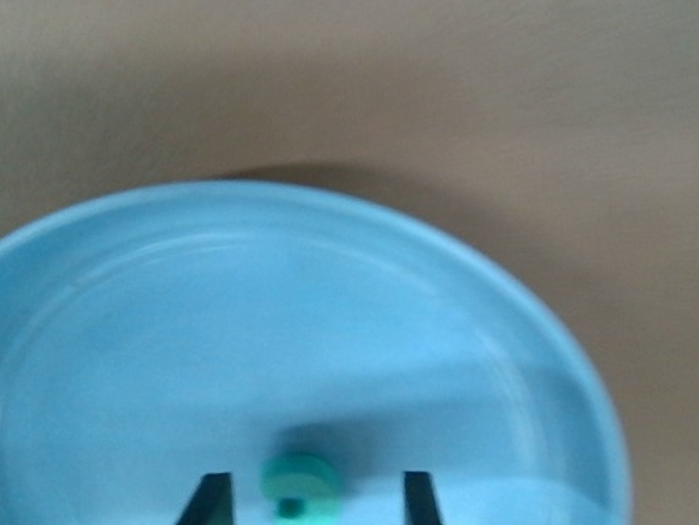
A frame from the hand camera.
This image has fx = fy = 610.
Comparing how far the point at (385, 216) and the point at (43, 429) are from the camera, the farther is the point at (43, 429).
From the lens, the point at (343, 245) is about 6.2 inches away.
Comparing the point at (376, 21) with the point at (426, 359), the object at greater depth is the point at (426, 359).
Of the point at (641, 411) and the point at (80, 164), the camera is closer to the point at (80, 164).
